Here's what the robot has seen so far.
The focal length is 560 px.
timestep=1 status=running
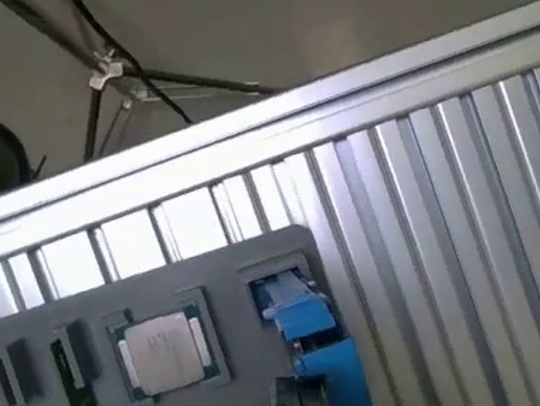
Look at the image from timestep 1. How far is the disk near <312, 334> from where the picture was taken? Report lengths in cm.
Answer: 17.9 cm
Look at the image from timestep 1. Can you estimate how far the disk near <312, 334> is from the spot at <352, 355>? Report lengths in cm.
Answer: 1.7 cm
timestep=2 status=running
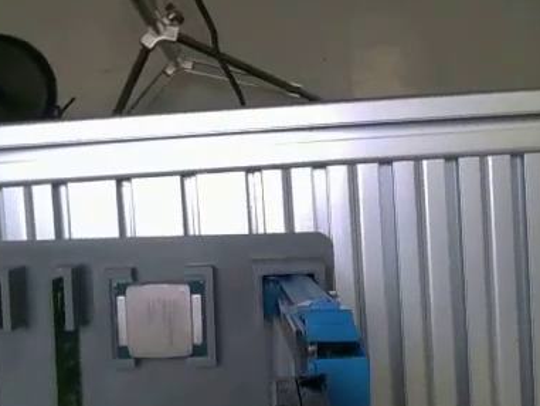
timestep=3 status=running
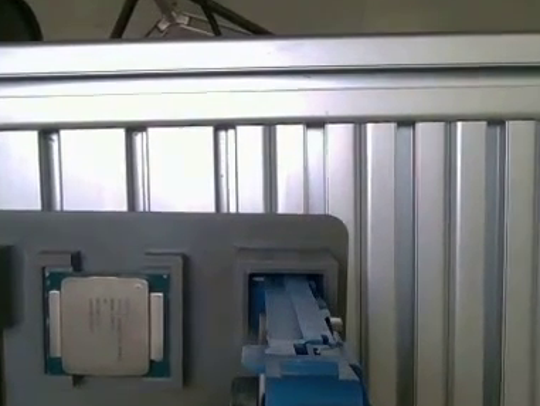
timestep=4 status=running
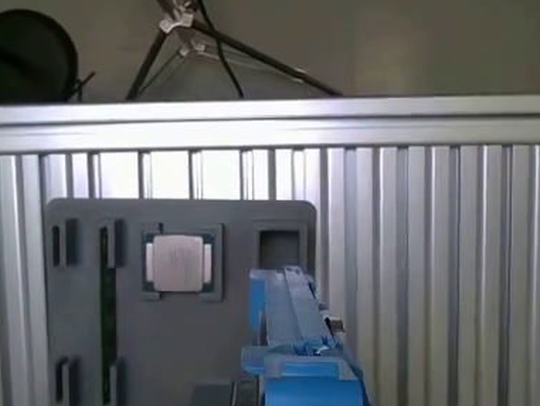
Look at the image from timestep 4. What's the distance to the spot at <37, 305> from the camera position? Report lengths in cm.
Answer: 43.1 cm
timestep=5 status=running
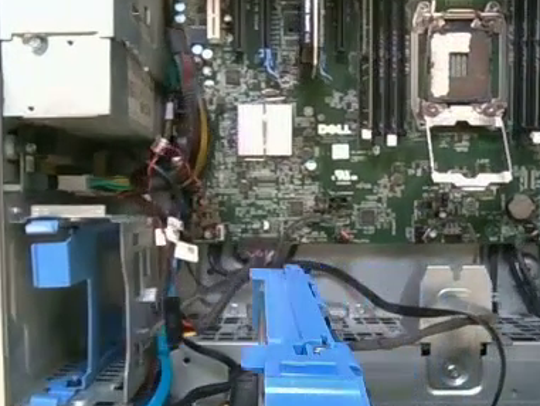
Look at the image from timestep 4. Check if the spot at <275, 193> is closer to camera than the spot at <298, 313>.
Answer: no
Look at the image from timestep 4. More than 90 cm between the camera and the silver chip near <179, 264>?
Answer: no
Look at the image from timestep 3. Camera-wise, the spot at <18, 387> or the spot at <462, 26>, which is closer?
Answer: the spot at <18, 387>
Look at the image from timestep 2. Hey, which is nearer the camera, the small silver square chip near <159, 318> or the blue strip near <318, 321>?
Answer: the blue strip
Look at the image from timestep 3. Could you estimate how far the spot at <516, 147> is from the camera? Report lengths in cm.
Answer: 25.0 cm
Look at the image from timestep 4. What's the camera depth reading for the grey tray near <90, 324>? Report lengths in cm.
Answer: 42.4 cm
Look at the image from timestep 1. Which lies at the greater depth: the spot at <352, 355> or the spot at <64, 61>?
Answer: the spot at <64, 61>
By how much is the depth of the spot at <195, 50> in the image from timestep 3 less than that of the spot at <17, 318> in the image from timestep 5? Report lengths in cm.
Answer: 9.3 cm
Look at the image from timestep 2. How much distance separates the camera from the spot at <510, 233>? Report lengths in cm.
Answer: 33.9 cm
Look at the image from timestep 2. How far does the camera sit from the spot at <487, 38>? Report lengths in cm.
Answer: 118.7 cm
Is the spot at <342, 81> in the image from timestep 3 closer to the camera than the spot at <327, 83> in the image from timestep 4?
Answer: yes
